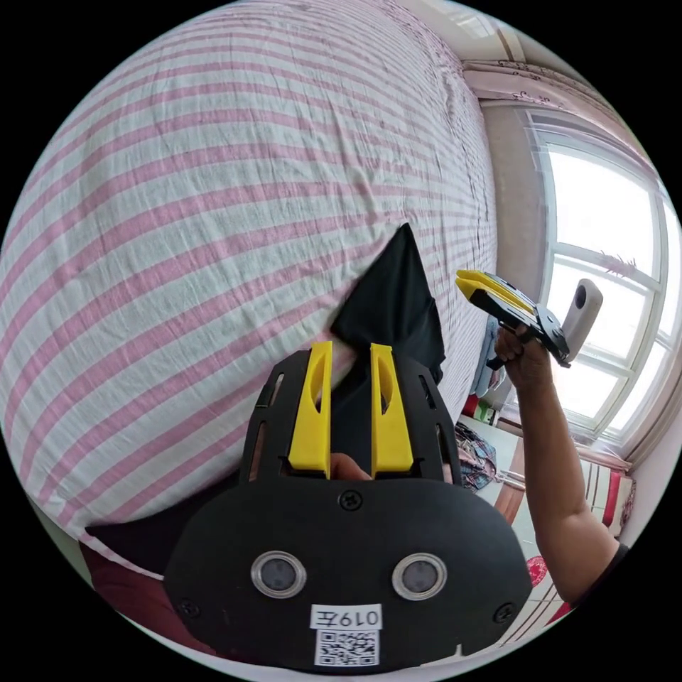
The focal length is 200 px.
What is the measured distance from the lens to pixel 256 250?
0.14 metres

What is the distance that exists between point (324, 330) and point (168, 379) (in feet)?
0.50

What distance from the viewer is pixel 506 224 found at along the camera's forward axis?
3.342 ft

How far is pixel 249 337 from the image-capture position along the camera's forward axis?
15.0 cm

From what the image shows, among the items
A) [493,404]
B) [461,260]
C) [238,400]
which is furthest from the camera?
[493,404]

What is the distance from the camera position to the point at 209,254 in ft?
0.37

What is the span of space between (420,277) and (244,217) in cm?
29.1

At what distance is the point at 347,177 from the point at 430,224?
0.760ft

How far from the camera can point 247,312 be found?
145mm

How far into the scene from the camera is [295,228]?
0.15 metres

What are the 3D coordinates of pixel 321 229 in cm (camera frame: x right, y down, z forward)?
(-2.3, -11.4, 17.4)

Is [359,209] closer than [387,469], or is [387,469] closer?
[387,469]

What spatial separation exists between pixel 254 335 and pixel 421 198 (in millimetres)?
357

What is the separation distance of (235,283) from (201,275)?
27 mm

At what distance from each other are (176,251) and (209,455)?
171 millimetres

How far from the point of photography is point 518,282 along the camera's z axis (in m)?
1.19

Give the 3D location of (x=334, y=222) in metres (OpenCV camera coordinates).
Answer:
(-0.010, -0.130, 0.184)

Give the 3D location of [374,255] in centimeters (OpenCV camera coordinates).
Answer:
(3.7, -11.6, 23.7)

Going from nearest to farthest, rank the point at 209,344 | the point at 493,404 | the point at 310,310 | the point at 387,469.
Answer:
the point at 387,469, the point at 209,344, the point at 310,310, the point at 493,404

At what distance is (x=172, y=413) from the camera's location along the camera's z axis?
0.376ft

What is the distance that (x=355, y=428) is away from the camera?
28.0 centimetres

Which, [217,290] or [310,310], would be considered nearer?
[217,290]

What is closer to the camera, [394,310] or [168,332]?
[168,332]
